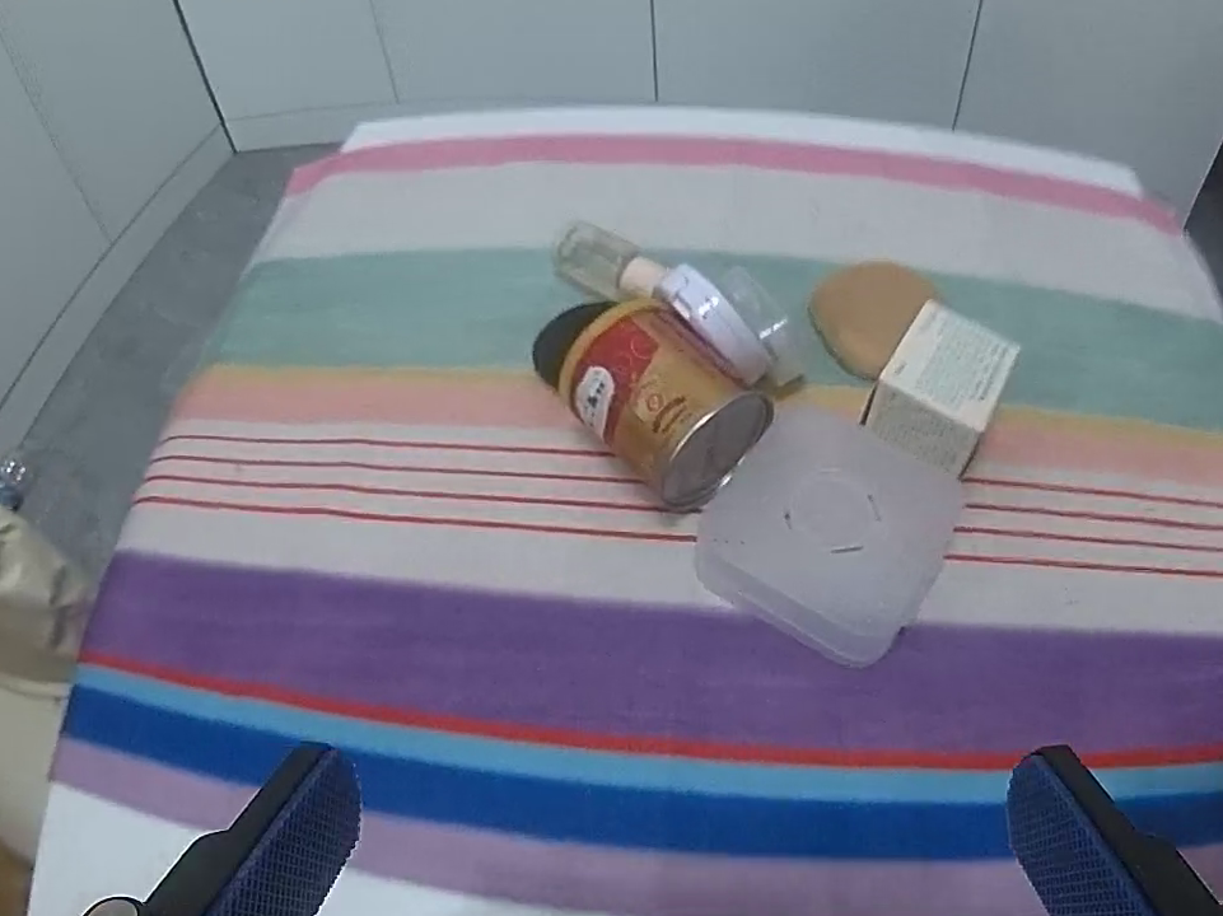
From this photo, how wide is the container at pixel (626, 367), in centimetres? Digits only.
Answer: 4.9
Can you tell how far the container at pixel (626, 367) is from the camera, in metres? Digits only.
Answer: 0.276
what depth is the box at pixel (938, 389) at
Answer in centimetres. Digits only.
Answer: 26.9
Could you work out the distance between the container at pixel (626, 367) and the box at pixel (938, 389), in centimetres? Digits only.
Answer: 11.3
